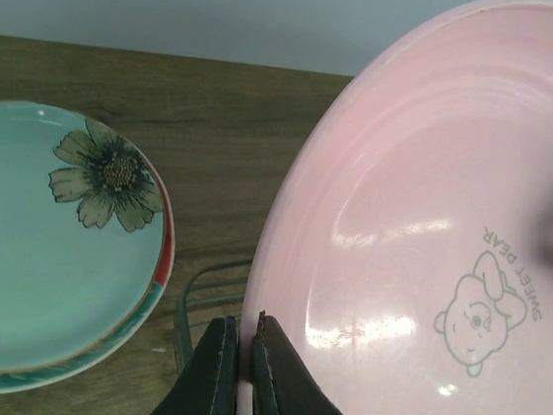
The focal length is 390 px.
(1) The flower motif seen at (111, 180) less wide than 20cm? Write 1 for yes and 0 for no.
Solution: 1
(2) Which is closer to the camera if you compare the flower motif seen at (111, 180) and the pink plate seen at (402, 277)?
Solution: the pink plate
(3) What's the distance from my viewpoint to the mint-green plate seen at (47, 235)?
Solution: approximately 28.5cm
